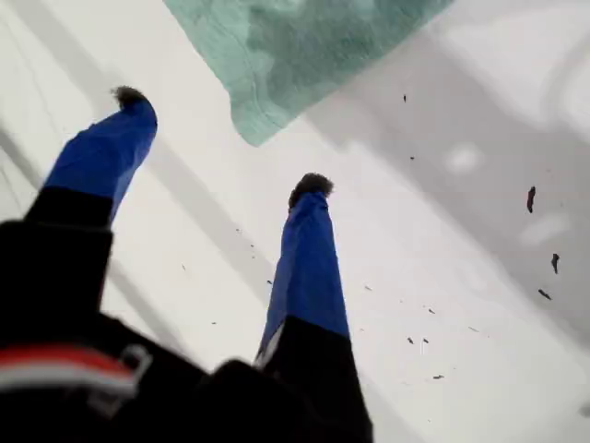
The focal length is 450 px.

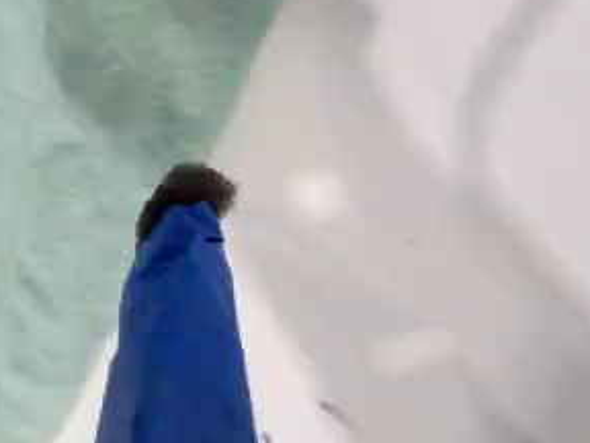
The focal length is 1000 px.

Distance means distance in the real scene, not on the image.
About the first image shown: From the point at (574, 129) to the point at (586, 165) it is 1.3cm.
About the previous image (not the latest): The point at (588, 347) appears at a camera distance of 17.6cm.
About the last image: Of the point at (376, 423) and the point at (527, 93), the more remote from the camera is the point at (376, 423).
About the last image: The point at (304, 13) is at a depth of 19.1cm.
